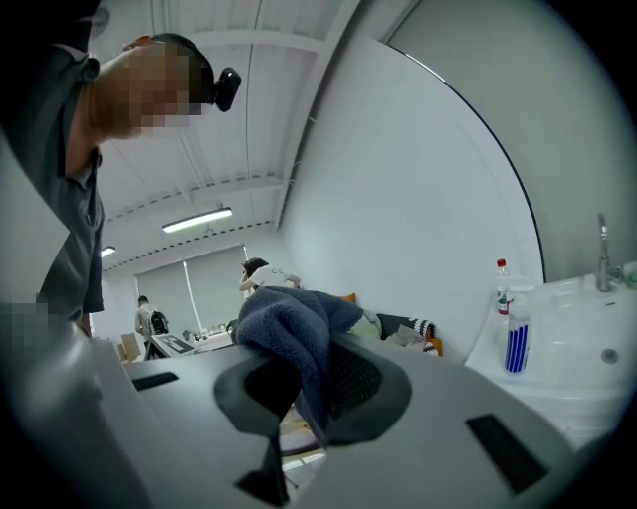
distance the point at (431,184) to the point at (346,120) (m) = 0.86
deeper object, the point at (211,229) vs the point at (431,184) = point at (211,229)
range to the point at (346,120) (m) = 0.94
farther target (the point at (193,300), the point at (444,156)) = point at (193,300)
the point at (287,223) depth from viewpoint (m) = 3.10
